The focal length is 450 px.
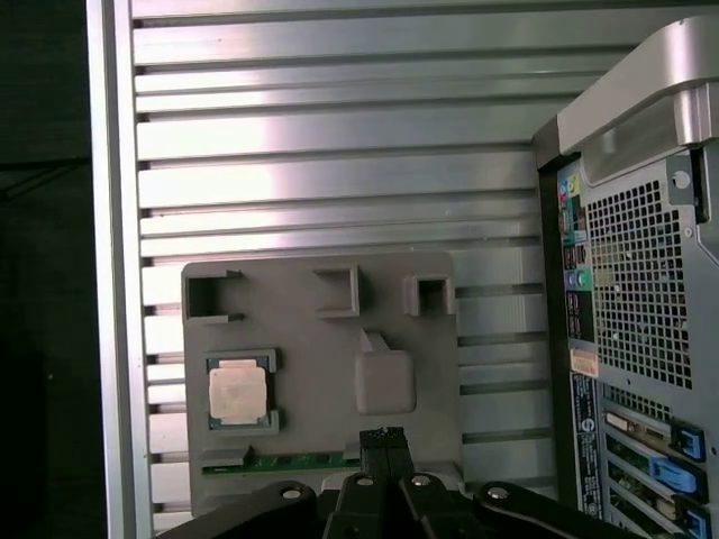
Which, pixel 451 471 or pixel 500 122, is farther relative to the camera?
pixel 500 122

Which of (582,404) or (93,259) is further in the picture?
(93,259)

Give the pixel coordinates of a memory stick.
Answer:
[298,458]

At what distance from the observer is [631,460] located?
30.5 cm

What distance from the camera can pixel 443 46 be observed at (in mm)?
373

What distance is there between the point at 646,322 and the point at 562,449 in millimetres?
143

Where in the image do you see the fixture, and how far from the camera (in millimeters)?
(325,371), 357 millimeters

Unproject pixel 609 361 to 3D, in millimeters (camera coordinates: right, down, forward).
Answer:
(168, 58, 295)

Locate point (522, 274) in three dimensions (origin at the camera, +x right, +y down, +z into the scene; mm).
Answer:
(137, 0, 369)

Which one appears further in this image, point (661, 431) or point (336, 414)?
point (336, 414)

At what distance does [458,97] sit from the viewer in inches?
14.65

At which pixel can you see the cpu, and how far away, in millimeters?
[237, 393], 340 millimeters

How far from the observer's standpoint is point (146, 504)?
358 millimetres

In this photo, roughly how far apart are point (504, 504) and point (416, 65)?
355 millimetres

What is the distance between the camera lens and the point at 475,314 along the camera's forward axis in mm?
367

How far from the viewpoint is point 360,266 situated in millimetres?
363

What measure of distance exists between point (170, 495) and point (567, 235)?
0.38 m

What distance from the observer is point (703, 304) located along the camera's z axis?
0.21 metres

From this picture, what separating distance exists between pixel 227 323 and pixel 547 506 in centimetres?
29.7

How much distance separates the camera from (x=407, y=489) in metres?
0.11
